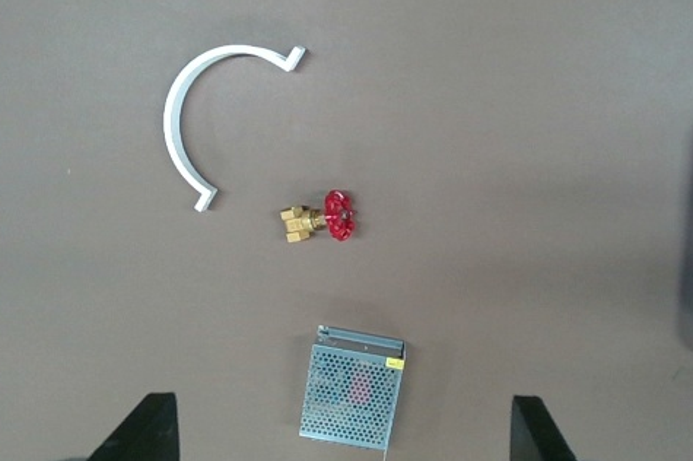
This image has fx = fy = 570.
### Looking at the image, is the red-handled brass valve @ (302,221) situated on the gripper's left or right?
Left.

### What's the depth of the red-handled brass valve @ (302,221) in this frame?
587 millimetres.

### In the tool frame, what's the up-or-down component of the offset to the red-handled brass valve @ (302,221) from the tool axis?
Up 17 millimetres.

